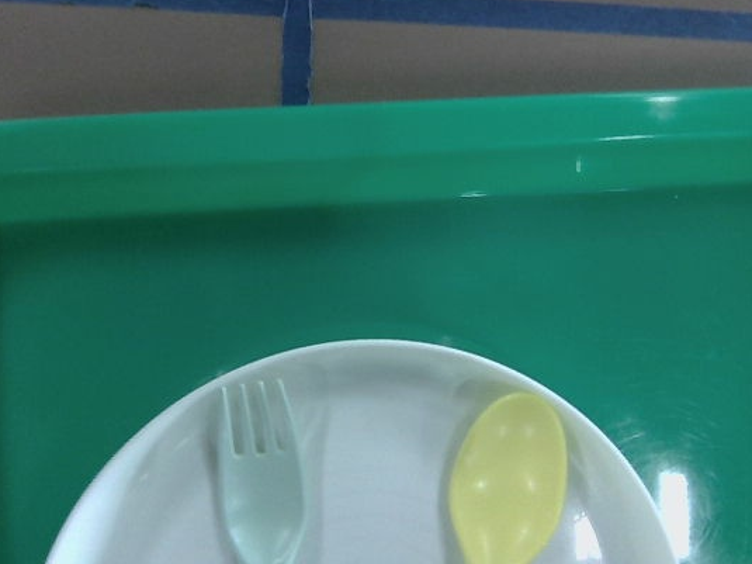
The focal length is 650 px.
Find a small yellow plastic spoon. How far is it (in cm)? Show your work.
Location: (510, 470)
Edge pixels: (450, 489), (565, 489)
Apparent size = 565 - 450 = 115 px
Actual size ≈ 3.5 cm
Depth = focal length × actual size / apparent size = 650 × 3.5 / 115 = 19.8 cm
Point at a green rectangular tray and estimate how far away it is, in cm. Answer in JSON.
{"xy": [638, 249], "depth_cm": 21.3}
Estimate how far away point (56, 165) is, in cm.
16.7
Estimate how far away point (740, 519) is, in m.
0.21
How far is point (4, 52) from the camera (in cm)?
19.8
